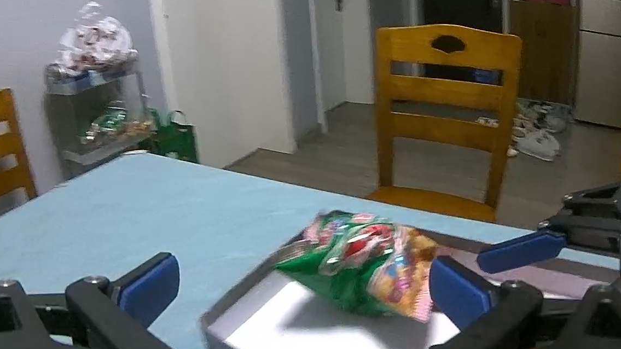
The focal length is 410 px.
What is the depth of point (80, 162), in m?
1.29
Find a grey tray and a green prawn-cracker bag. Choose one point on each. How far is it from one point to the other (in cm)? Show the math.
Grey tray: pixel (238, 321), depth ≈ 30.0 cm
Green prawn-cracker bag: pixel (356, 269), depth ≈ 28.7 cm
Gap across the image ≈ 10.1 cm
Depth gap = 30.0 − 28.7 = 1.3 cm
Total distance = √(gap across the image² + depth gap²) = √(10.1² + 1.3²) = 10.2 cm
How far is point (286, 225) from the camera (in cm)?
45.1
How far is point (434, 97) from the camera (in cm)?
107.6
